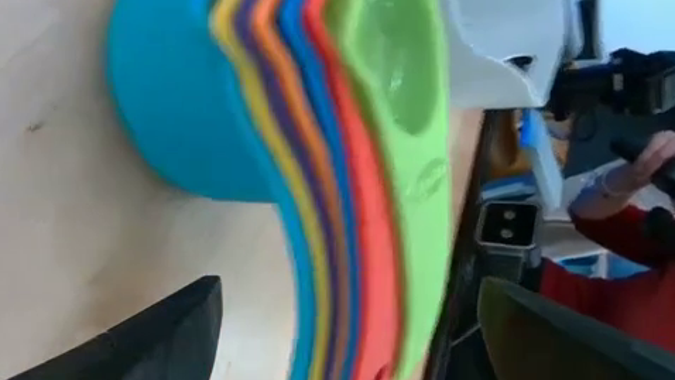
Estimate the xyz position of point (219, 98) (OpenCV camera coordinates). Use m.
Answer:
(-0.027, -0.021, 0.103)

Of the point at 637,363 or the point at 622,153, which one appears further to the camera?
the point at 622,153

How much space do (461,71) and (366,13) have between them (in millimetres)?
105

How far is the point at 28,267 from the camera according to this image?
10.1 centimetres

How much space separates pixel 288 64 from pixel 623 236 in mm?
746

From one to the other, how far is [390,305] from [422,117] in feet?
0.170

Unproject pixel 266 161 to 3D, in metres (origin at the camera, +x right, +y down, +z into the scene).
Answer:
(-0.016, -0.006, 0.100)

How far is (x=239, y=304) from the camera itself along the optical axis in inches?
6.36

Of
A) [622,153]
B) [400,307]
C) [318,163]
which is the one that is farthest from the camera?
[622,153]

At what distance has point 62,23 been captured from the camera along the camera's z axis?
0.113 m

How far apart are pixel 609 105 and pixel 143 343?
2.731ft

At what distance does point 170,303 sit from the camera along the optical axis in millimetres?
85

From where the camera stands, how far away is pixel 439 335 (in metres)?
0.326

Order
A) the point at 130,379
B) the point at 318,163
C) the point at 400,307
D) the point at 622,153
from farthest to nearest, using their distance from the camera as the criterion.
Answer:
the point at 622,153 > the point at 400,307 > the point at 318,163 > the point at 130,379

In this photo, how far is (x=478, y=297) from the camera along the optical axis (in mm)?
347

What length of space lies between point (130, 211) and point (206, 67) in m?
0.051

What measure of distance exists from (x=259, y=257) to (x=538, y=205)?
266 millimetres

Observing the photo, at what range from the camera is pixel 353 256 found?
0.107 m

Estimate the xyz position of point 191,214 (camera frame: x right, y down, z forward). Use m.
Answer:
(-0.047, 0.008, 0.145)

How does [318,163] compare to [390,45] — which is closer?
[318,163]

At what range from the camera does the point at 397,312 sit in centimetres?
12.4

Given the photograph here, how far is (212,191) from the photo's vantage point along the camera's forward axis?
129 mm

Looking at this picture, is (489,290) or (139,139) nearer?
(489,290)
